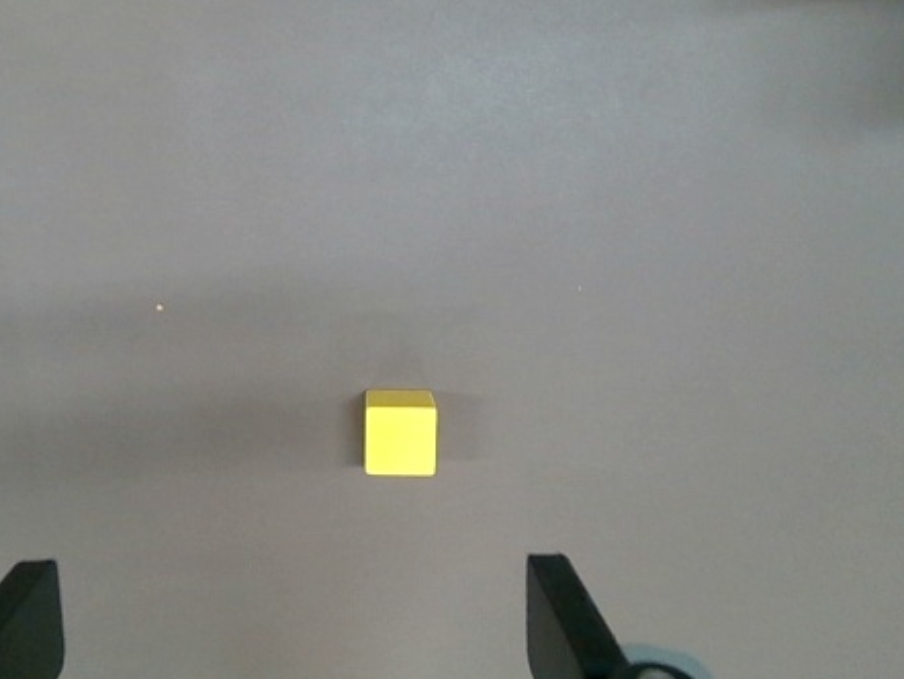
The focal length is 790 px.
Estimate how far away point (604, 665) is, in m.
0.114
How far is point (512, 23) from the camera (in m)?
0.554
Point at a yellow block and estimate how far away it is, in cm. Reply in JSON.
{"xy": [397, 414], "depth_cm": 54.0}
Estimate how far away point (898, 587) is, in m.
0.601
